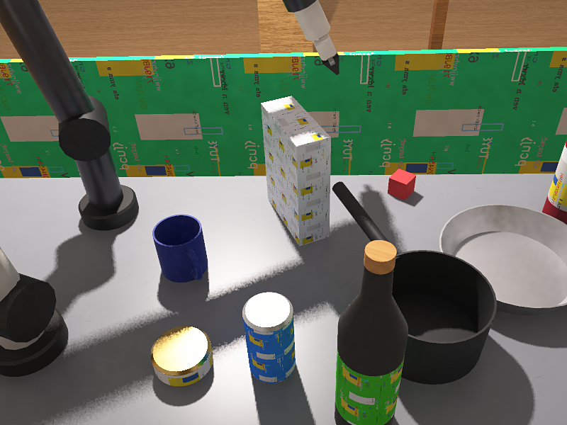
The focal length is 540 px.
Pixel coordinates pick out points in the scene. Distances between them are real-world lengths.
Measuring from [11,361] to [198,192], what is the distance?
473mm

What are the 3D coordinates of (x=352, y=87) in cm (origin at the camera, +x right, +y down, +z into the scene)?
(16.7, -30.3, 130.8)

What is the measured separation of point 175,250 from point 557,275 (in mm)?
620

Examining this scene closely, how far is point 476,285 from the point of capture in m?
0.78

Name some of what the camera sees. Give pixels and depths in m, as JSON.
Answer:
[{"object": "can", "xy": [181, 355], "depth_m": 0.752}, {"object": "block", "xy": [401, 184], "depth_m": 1.036}, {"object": "box", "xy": [297, 168], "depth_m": 0.856}, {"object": "pot", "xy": [434, 306], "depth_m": 0.841}]

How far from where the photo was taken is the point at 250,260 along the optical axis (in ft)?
3.09

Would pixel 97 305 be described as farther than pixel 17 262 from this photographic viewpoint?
No

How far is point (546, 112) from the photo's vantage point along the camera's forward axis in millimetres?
1330

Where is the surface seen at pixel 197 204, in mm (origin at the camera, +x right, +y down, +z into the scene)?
(-170, -16, 1070)

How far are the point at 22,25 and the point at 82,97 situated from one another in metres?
0.14

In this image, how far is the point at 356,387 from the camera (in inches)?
23.79

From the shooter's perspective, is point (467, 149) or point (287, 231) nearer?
point (287, 231)

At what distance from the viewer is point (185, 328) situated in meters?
0.79

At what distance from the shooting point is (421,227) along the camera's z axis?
991 millimetres

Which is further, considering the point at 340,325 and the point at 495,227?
the point at 495,227

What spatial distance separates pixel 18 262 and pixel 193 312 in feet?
1.16

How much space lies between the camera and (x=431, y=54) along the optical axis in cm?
124.8

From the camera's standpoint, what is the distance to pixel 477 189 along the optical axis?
107.0 cm
